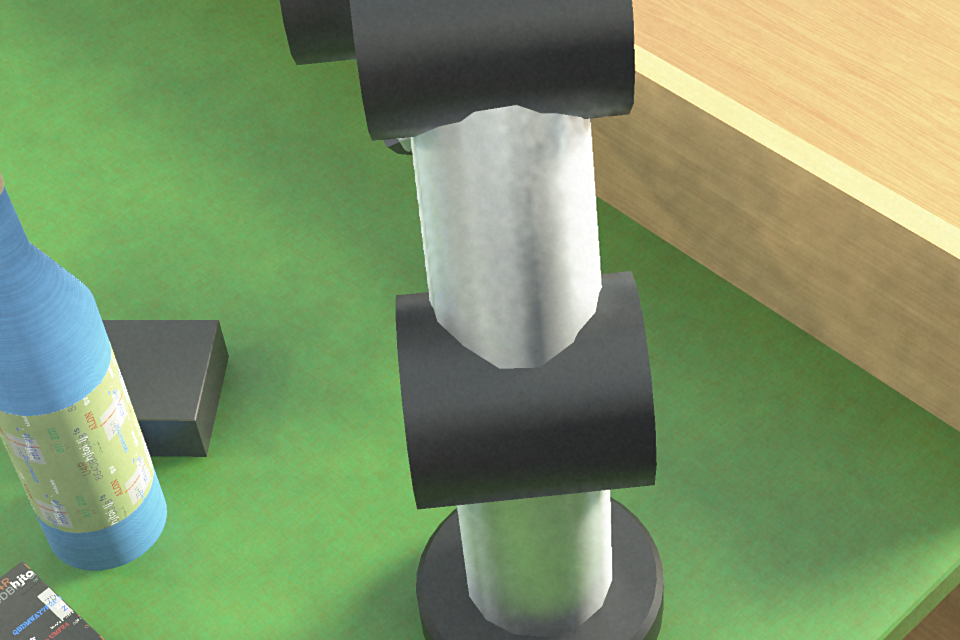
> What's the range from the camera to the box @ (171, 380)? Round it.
About 107 centimeters.
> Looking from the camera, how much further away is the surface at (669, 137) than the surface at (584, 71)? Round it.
About 40 centimeters.
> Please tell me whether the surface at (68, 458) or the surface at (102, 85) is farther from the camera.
The surface at (102, 85).
